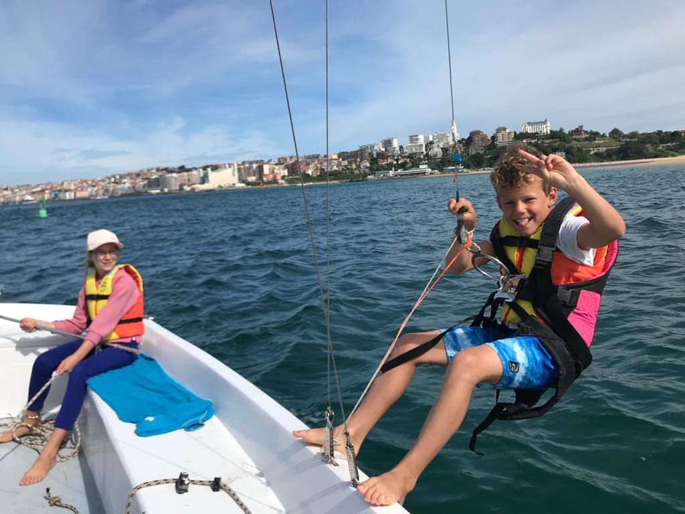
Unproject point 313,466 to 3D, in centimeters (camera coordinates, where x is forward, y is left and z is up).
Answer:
(197, 12, -87)

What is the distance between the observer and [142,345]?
3.72m

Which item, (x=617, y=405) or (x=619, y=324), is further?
(x=619, y=324)

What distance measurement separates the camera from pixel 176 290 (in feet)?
27.2

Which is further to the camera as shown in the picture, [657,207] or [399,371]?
[657,207]

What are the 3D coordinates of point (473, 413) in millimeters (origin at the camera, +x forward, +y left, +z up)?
(3336, -923, -1096)

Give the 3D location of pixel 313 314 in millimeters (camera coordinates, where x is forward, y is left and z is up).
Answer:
(6102, 374, -734)

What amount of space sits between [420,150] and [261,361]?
6.44 metres

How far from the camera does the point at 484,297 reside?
19.4 ft

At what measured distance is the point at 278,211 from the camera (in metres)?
29.2

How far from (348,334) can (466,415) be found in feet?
6.52

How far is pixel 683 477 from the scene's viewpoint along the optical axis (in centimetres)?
243

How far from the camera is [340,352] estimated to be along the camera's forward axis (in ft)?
15.3

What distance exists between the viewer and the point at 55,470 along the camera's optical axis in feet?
9.49

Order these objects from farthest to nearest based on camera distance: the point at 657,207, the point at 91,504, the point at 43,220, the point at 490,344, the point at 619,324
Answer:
the point at 43,220 > the point at 657,207 > the point at 619,324 > the point at 91,504 > the point at 490,344

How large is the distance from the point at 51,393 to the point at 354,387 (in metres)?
2.30

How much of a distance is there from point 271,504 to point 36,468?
166cm

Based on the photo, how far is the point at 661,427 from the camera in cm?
287

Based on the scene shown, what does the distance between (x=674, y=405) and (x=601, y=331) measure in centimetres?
144

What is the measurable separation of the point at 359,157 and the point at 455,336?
44227mm

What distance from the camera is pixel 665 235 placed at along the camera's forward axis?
8914 millimetres

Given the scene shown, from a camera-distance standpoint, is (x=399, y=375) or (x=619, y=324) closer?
(x=399, y=375)

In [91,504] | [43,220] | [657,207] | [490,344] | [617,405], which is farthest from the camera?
[43,220]
